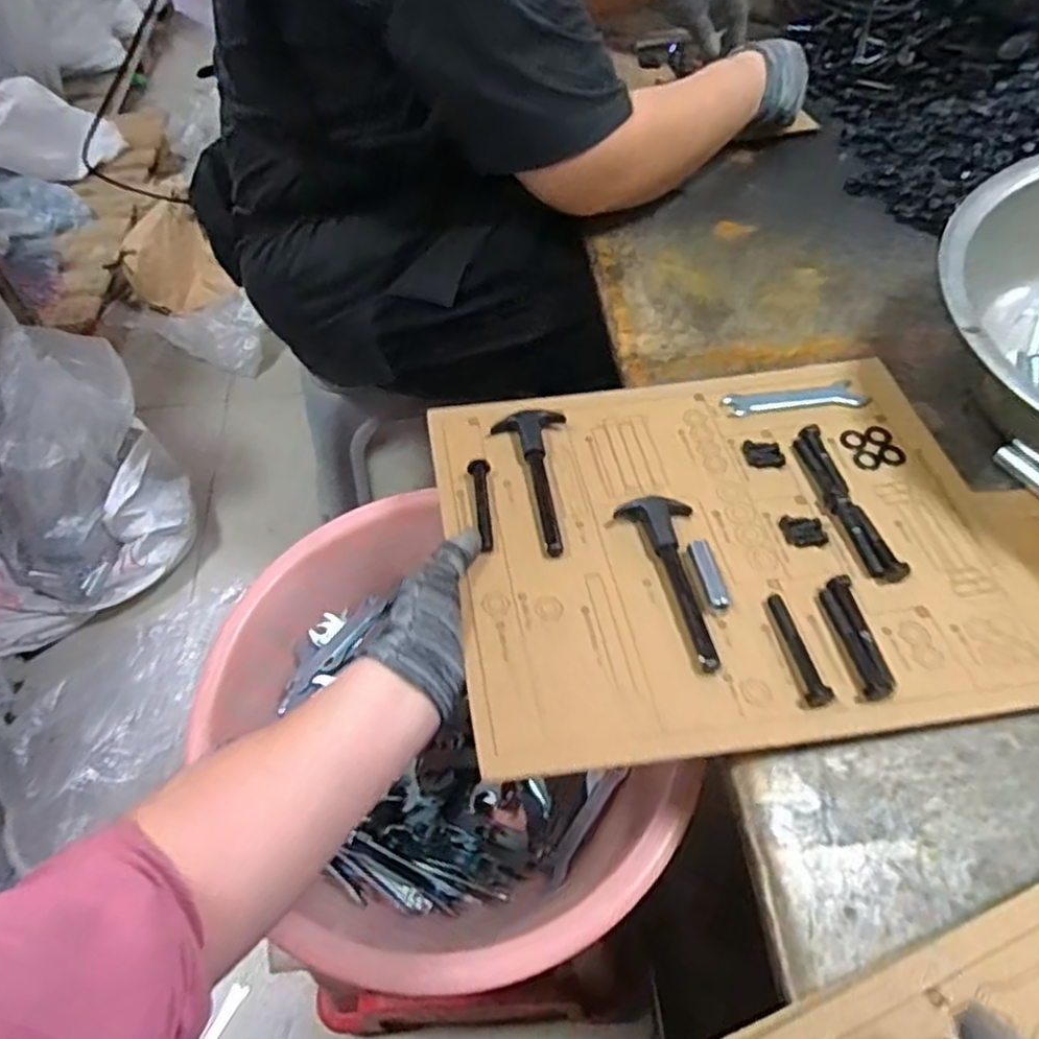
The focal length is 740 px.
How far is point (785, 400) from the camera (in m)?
0.586
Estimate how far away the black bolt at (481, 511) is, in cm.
52.1
